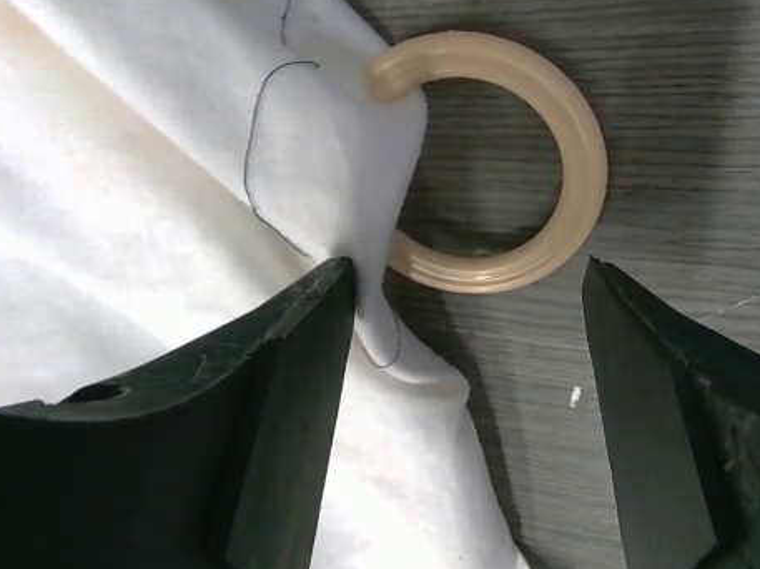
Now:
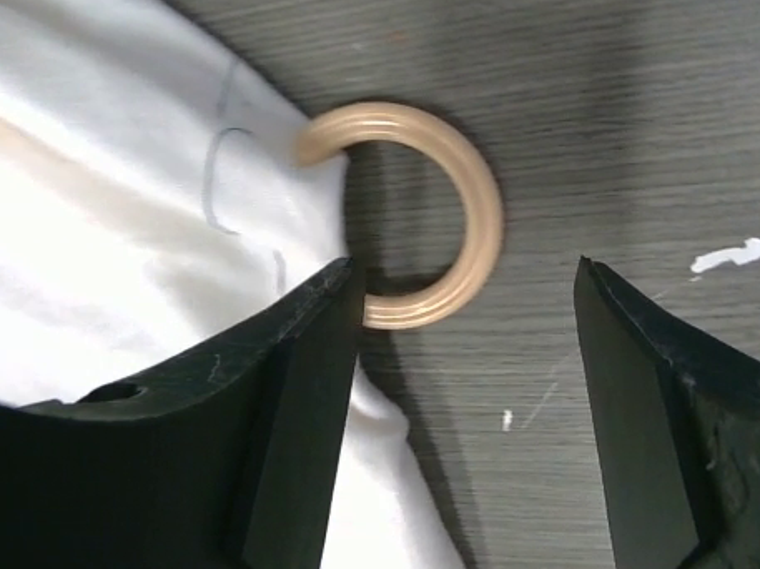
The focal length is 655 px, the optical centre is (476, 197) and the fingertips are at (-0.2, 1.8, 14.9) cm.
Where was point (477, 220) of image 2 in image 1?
[574, 183]
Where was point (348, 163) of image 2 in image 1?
[428, 102]
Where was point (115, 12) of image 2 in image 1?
out of view
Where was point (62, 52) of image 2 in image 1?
out of view
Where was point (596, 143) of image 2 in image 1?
[736, 109]
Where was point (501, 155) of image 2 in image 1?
[616, 110]
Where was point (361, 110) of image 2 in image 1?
[450, 41]
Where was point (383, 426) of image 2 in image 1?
[441, 392]
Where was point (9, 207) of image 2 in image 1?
[35, 123]
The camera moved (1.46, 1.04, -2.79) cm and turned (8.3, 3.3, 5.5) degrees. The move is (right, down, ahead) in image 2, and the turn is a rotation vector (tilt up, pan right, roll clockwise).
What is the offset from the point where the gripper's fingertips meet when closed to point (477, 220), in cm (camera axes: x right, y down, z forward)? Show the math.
Match in image 1: (574, 183)
Lens distortion: small
Without the rotation = (574, 183) rotated by (-8.3, -3.3, -5.5) degrees = (539, 270)
Disparity in x = 539 - 477 = 62 px
Pixels from centre = 539 - 476 = 63 px
Depth = (focal length * move right - pixels from centre * move ahead) / disparity = (655 * 1.46 - 63 * (-2.79)) / 62 = (956.3 - (-175.77)) / 62 = 1132.07 / 62 = 18.3 cm
Right of the camera = (x - centre x) * depth / focal length = (477 - 476) * 18.3 / 655 = 0.0 cm
Down from the camera = (y - centre y) * depth / focal length = (220 - 197) * 18.3 / 655 = 0.6 cm
From the fingertips = (right, down, depth) - fingertips = (0.0, 0.6, 18.3) - (-0.2, 1.8, 14.9) = (0.2, -1.2, 3.4) cm
Would the fingertips close on that exact spot? no
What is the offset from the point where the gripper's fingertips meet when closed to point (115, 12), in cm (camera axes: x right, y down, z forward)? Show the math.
Match in image 1: out of view, so can't triangulate
Estimated depth: about 16.9 cm
Right of the camera = (x - centre x) * depth / focal length = (115 - 476) * 16.9 / 655 = -9.3 cm
Down from the camera = (y - centre y) * depth / focal length = (12 - 197) * 16.9 / 655 = -4.8 cm
From the fingertips = (right, down, depth) - fingertips = (-9.3, -4.8, 16.9) - (-0.2, 1.8, 14.9) = (-9.1, -6.6, 2.0) cm
Would the fingertips close on that exact spot? no
